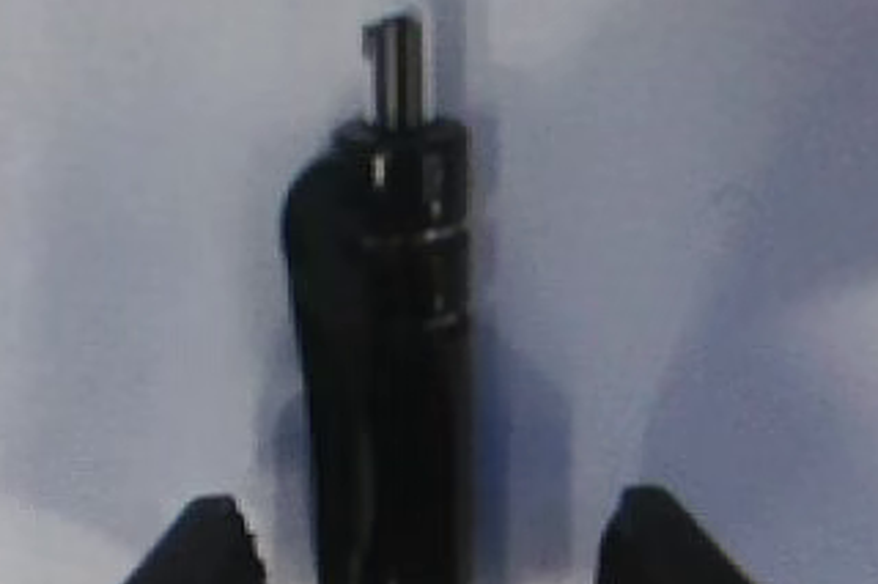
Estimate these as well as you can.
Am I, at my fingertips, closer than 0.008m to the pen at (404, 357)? no
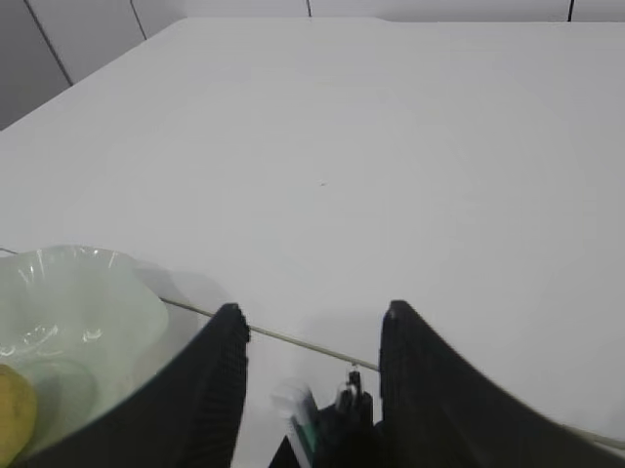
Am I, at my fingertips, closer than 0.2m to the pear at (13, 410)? no
